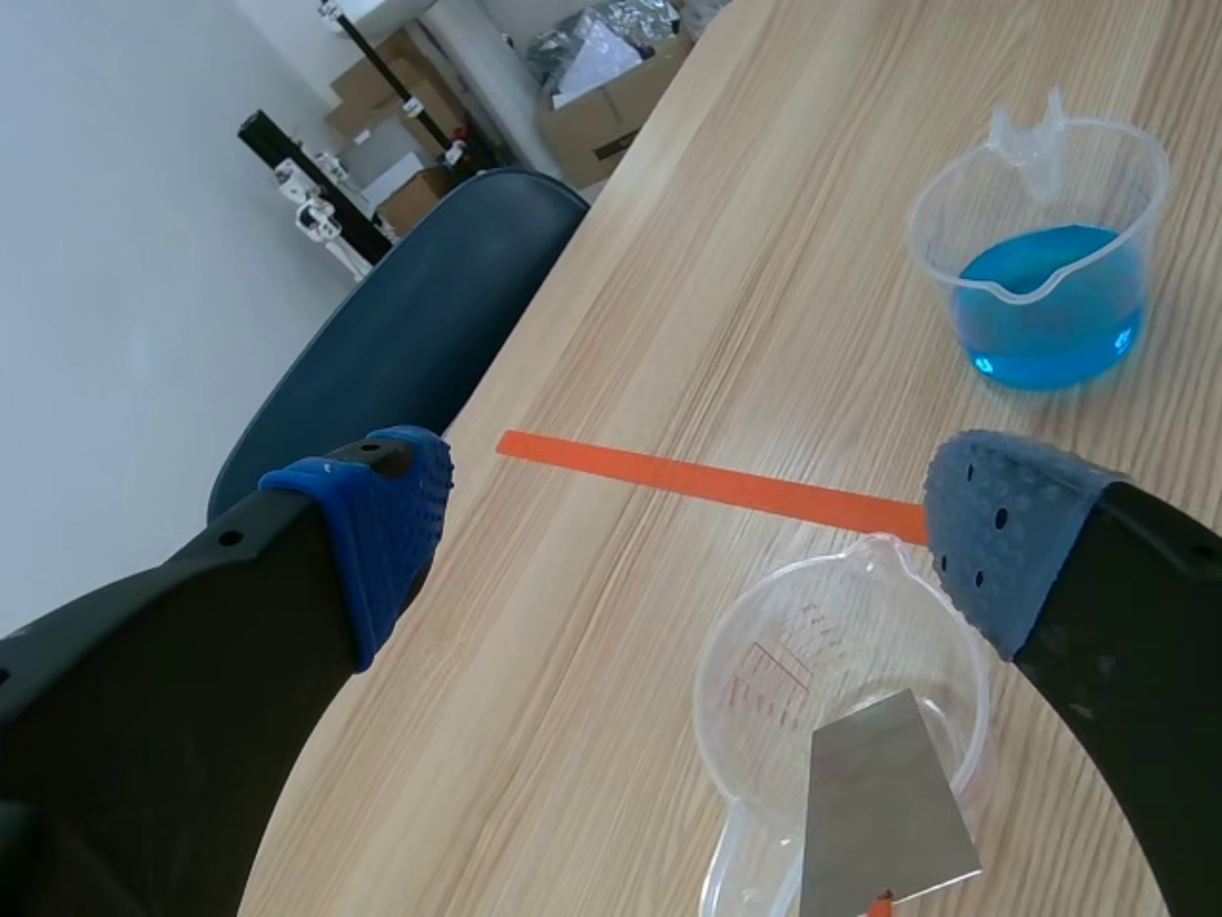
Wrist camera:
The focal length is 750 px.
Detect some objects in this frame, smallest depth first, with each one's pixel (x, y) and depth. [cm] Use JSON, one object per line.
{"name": "metal scraper blade", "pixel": [884, 816], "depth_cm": 20.1}
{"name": "clear plastic measuring cup", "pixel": [816, 642], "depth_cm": 29.1}
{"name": "cup with blue liquid", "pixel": [1037, 241], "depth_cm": 35.9}
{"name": "orange strip", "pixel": [850, 511], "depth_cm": 36.4}
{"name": "dark blue chair", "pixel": [413, 342], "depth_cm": 64.8}
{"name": "cardboard box", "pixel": [417, 197], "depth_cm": 213.8}
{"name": "cardboard box", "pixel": [590, 134], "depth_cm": 217.6}
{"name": "cardboard box", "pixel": [367, 100], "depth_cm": 224.6}

